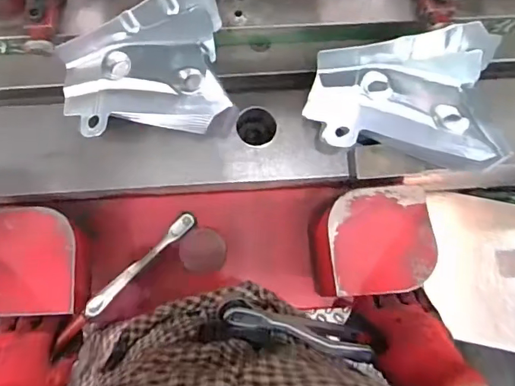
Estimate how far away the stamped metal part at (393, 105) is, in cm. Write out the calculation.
Opposite edges: (303, 116), (481, 118)
True size ≈ 20.6 cm
Size in pixels = √((481 − 303)² + (118 − 116)²) = 178 px
Focal length ≈ 470 px
Distance = focal length × true size / size in pixels = 470 × 20.6 / 178 = 54.4 cm
